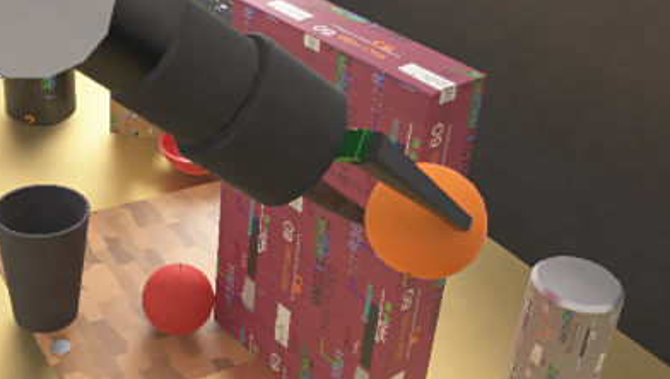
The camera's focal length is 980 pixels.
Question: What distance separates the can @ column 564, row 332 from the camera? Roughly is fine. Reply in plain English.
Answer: Somewhere near 82 centimeters.

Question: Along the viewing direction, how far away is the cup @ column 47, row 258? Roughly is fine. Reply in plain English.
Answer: That's 81 centimeters.

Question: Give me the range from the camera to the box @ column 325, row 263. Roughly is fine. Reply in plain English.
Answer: About 76 centimeters.

